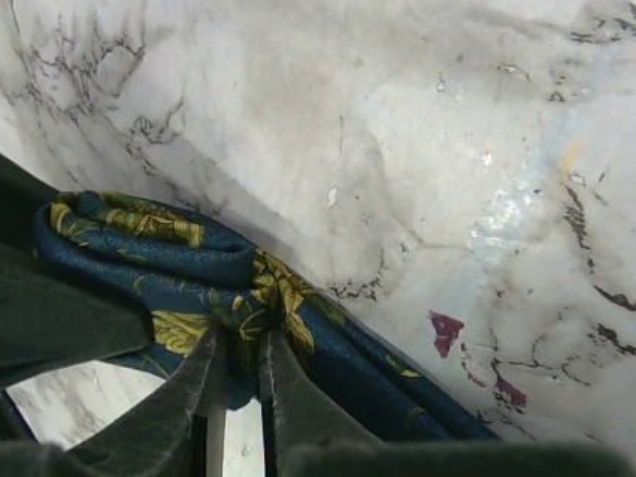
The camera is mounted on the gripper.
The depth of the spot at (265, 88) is 14.3 cm.
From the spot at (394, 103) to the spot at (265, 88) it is 3.7 cm.
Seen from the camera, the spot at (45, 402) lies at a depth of 28.1 cm.
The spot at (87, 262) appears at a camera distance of 14.0 cm.
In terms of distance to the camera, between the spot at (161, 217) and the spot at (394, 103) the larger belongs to the spot at (161, 217).
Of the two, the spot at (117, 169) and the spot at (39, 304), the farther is the spot at (117, 169).
